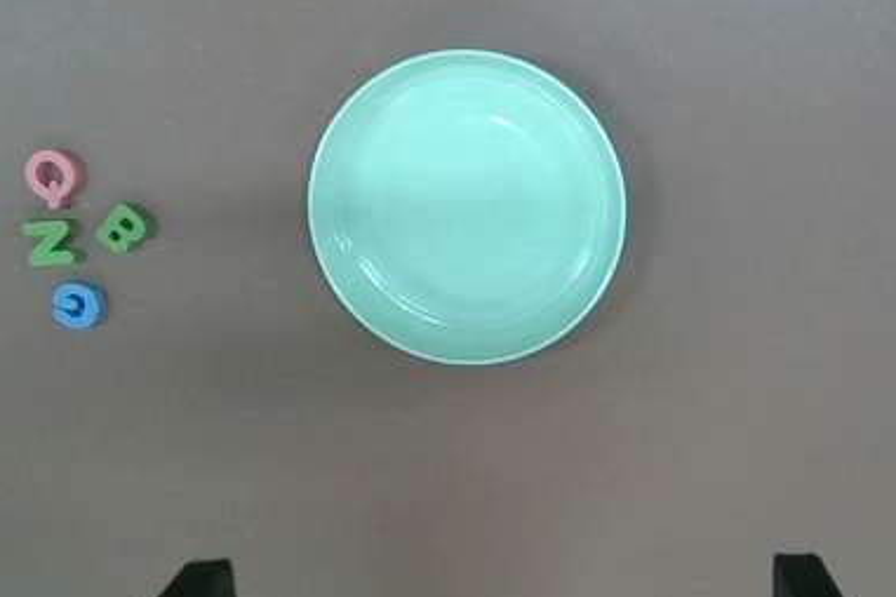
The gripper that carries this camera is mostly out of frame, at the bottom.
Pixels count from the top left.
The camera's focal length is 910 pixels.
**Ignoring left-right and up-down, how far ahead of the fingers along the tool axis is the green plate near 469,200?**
43.0 cm

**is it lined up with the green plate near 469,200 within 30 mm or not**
no

